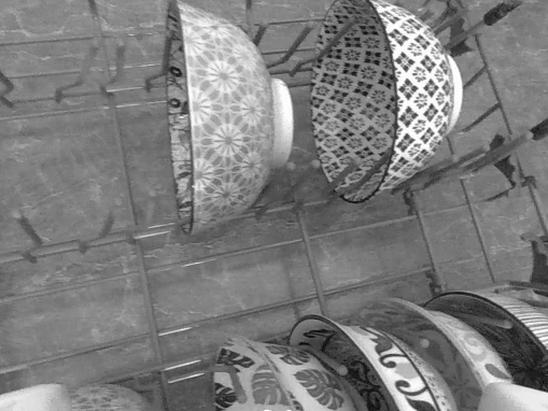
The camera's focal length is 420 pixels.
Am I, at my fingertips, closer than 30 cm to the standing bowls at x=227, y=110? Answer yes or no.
yes

